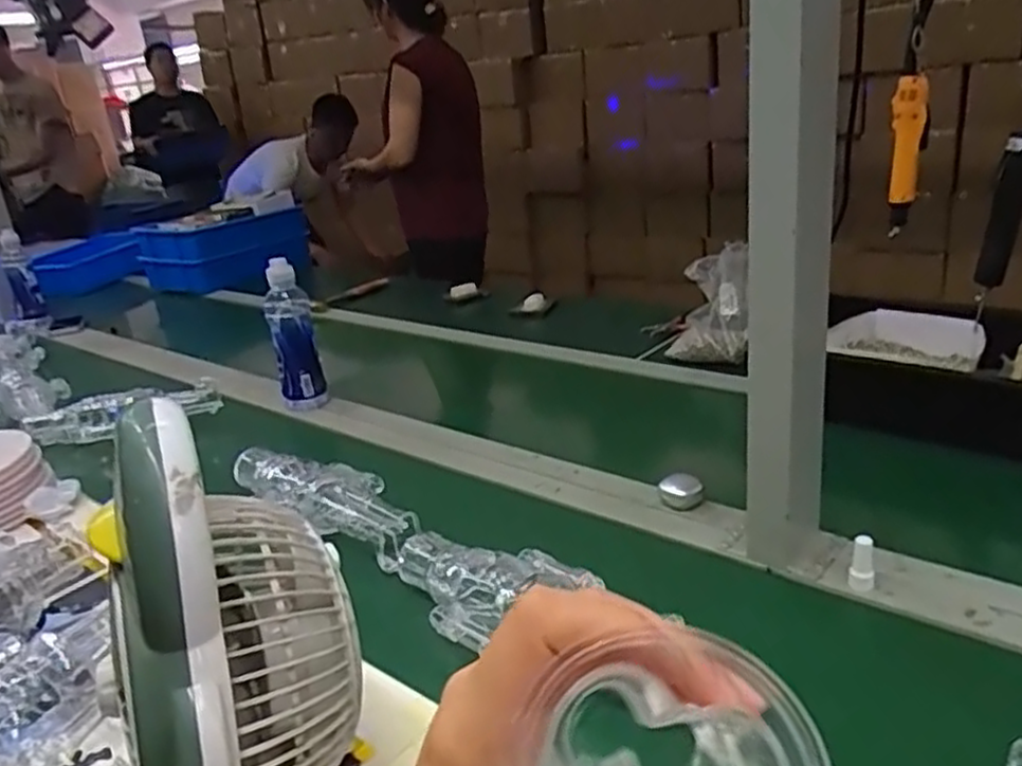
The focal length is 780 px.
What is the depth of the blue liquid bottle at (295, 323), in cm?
121.1
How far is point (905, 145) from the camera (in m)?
1.004
